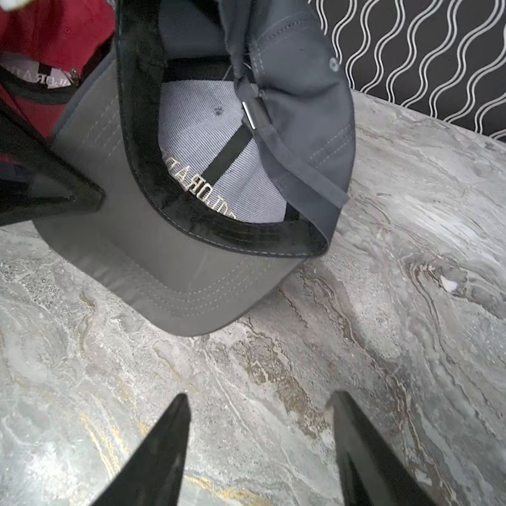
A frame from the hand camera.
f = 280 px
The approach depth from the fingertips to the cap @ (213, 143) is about 0.198 metres.
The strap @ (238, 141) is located 0.209 metres from the end effector's fingertips.
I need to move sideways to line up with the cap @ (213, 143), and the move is 0.047 metres to the left.
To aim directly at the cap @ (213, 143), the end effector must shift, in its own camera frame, up.
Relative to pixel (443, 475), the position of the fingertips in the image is higher.
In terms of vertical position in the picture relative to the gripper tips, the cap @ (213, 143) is further up.
